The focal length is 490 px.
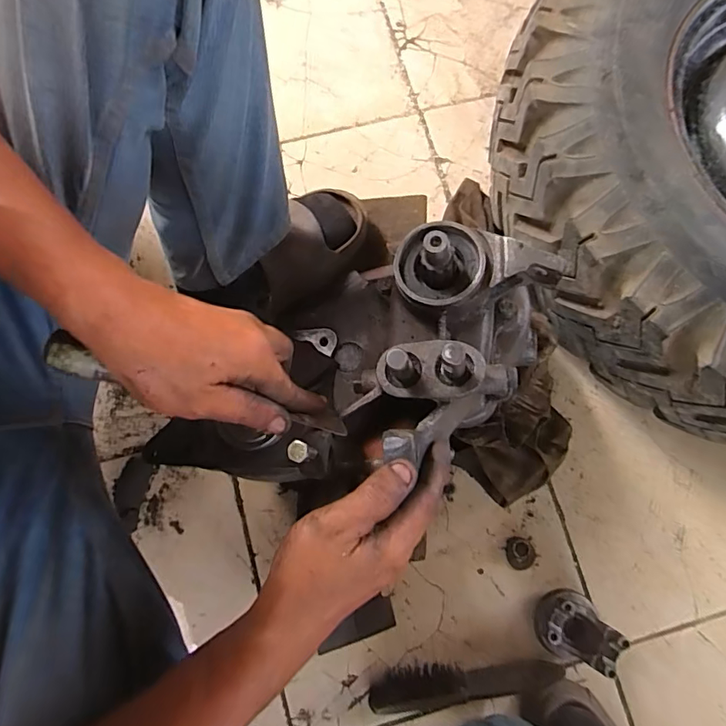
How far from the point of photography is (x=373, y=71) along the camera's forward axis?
78.8 centimetres

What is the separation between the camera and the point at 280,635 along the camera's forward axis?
0.924 feet

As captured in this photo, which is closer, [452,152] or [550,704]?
[550,704]

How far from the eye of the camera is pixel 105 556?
35.3cm

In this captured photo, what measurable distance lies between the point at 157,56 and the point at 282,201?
244 mm

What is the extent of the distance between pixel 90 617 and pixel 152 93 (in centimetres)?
35.2

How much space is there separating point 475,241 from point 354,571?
10.34 inches

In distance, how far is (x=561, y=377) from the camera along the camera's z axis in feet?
2.26

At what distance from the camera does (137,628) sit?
333mm

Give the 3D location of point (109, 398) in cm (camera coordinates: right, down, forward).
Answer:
(-34.5, 4.8, 67.2)

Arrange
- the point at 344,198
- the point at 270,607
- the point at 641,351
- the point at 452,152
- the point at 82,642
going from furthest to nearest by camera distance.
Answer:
1. the point at 452,152
2. the point at 344,198
3. the point at 641,351
4. the point at 82,642
5. the point at 270,607

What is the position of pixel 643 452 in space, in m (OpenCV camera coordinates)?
(0.382, 0.121, 0.672)

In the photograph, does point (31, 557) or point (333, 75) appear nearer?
point (31, 557)

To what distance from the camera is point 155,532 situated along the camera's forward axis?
63.7cm

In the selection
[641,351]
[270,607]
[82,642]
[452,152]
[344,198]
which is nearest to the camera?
[270,607]

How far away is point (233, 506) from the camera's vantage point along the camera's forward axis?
0.65 m

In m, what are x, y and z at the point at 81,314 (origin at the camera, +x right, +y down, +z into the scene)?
(-0.147, -0.025, 0.257)

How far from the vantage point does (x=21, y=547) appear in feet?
1.12

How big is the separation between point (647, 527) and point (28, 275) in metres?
0.72

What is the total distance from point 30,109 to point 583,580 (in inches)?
28.95

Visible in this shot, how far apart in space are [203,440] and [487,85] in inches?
27.37

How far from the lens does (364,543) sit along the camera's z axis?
29.1cm
